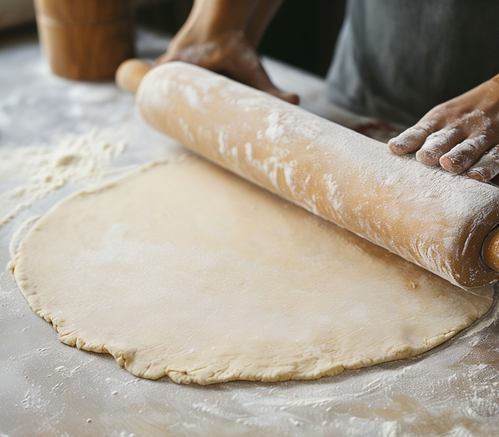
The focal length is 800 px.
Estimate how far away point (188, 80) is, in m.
0.69
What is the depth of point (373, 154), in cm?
57.7
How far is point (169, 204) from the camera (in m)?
0.65
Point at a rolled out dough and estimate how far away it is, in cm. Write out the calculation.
Location: (227, 283)
Edges: (17, 254), (479, 316)
Apparent span = √((479 - 17)² + (316 - 254)²) = 466 px
Physical span ≈ 33.0 cm
Distance from the camera = focal length · physical span / apparent span = 800 · 33.0 / 466 = 56.7 cm
